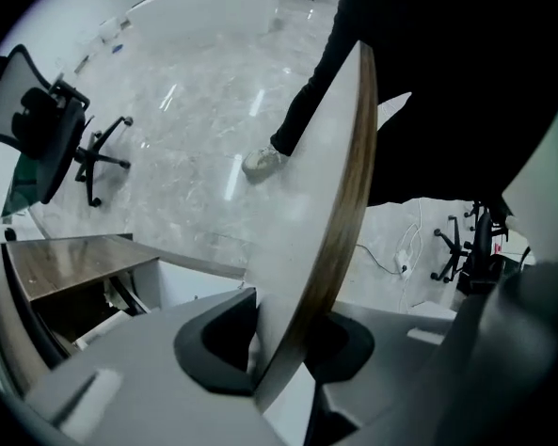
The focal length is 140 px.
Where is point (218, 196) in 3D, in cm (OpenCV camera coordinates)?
(-29.5, -13.2, 65.2)

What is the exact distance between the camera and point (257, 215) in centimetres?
67.1

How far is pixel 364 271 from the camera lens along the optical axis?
0.741 meters

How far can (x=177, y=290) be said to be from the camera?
41.7 centimetres

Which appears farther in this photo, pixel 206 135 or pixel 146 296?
pixel 206 135

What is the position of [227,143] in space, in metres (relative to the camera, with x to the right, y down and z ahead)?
(-0.272, -0.425, 0.664)

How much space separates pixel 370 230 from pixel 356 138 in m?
0.842

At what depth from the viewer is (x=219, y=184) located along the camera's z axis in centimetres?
65.6

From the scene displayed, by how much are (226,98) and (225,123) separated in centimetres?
21.1

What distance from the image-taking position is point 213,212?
2.118ft

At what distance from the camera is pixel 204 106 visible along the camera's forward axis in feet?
2.109

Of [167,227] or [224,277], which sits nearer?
[224,277]

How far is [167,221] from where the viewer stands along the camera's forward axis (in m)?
0.612

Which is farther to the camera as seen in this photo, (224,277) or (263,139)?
(263,139)

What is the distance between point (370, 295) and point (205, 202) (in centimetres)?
108.6

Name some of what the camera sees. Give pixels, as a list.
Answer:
- cabinet door (318, 171)

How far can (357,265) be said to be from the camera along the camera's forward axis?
0.735 m

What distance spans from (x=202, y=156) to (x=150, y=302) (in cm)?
72.6
